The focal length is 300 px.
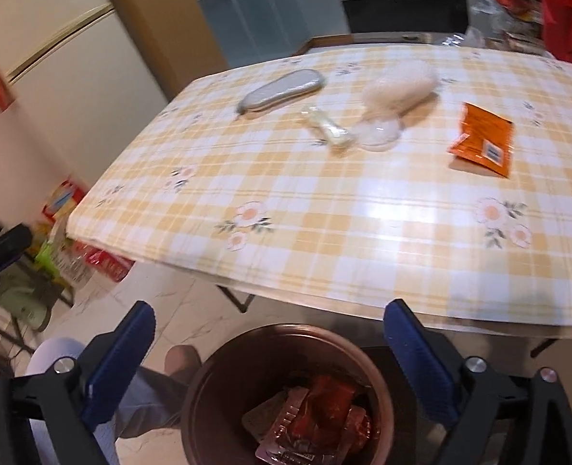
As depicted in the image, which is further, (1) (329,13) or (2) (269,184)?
(1) (329,13)

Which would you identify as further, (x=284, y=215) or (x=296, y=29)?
(x=296, y=29)

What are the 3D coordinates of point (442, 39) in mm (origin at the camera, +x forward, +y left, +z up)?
(1511, -1104, 1311)

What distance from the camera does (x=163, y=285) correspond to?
99.5 centimetres

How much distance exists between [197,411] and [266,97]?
1.677 feet

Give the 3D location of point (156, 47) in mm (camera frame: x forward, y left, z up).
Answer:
(893, 490, 705)

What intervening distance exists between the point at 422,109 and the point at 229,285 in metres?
0.352

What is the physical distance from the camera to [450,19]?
1362 millimetres

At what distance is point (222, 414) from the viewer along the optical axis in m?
0.379

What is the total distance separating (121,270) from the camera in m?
1.074

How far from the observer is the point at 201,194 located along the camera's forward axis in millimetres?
400

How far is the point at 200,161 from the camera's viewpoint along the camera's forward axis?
1.508 ft

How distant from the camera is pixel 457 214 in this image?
0.255 m

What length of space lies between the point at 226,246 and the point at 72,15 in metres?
1.026

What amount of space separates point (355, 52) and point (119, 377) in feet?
2.293

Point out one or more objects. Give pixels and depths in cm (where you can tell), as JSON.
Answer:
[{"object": "narrow transparent wrapper", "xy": [328, 129]}, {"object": "grey glittery oval pouch", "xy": [282, 90], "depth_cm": 49.0}, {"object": "clear round plastic lid", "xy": [378, 134]}, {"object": "round brown plastic bin", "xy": [212, 401], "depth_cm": 36.2}, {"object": "white knobbly foam net", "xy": [402, 83]}, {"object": "flat orange foil sachet", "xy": [484, 138], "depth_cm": 28.4}]

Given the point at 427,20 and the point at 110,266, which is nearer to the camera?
the point at 110,266

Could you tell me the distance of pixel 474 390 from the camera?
5.8 centimetres
